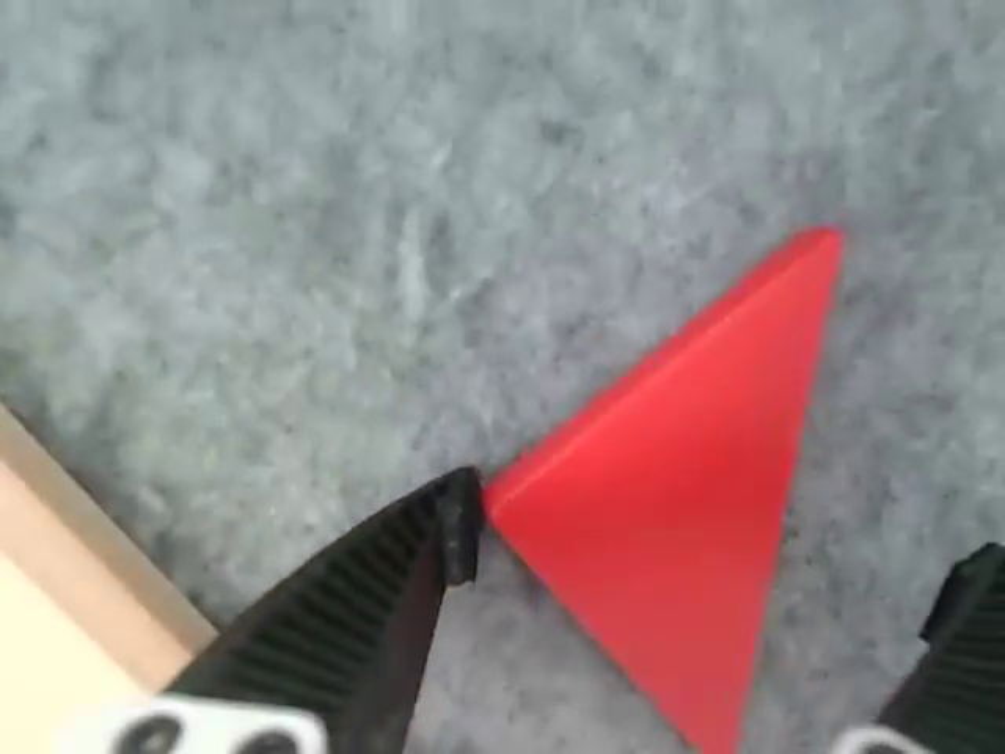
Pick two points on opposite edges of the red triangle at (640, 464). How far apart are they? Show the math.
Physical size ≈ 4.0 cm
Endpoints: (540, 443), (786, 495)
Size in the image = √((786 − 540)² + (495 − 443)²) = 251 px
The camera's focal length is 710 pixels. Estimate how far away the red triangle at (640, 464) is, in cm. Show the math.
Depth = focal length × physical size / size in the image = 710 × 4.0 / 251 = 11.3 cm
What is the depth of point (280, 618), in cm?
8.7
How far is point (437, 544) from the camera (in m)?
0.11
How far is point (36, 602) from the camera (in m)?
0.11
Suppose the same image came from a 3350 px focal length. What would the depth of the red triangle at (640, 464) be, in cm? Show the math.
Depth = focal length × physical size / size in the image = 3350 × 4.0 / 251 = 53.4 cm
